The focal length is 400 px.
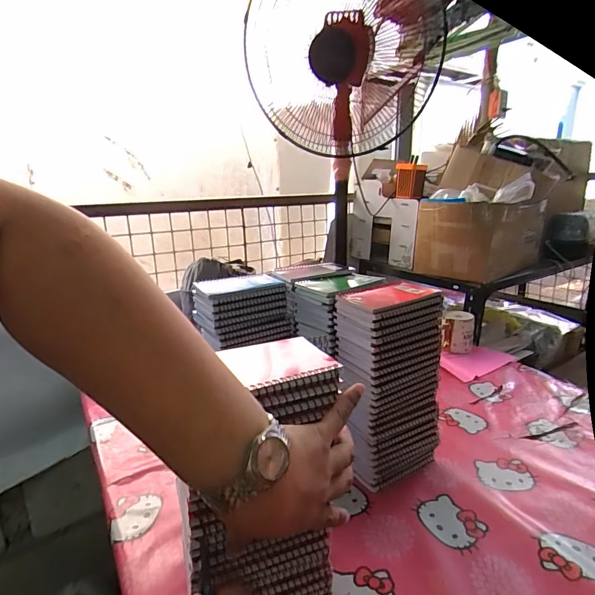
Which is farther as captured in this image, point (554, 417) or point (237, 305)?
point (554, 417)

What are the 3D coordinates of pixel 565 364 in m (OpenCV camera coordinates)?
(0.955, 0.240, 1.425)

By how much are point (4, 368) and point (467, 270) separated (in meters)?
1.17

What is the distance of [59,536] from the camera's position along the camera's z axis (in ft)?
3.37

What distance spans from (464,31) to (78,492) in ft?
6.68

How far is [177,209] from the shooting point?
1.10m

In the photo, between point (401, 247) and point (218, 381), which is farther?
point (401, 247)

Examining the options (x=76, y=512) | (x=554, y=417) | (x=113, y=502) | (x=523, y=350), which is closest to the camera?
(x=113, y=502)

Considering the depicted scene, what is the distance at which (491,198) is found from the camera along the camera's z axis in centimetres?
106.5

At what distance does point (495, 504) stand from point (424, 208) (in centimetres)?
80.5

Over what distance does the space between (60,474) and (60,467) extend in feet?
0.06

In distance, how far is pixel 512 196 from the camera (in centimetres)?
102.4

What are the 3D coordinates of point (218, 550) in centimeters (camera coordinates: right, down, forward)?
(-6.7, 21.5, 33.9)

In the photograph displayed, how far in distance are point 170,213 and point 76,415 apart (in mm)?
573

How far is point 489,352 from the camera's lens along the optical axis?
101.9 centimetres

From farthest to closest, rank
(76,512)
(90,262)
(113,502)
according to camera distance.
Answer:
1. (76,512)
2. (113,502)
3. (90,262)

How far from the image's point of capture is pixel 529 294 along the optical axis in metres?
1.76

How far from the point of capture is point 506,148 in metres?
1.09

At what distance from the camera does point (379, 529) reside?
1.727 ft

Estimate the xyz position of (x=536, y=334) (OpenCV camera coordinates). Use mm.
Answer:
(792, 122, 1326)

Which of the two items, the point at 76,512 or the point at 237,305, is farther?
the point at 76,512

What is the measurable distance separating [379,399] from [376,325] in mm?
110

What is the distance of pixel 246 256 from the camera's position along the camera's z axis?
1268 millimetres
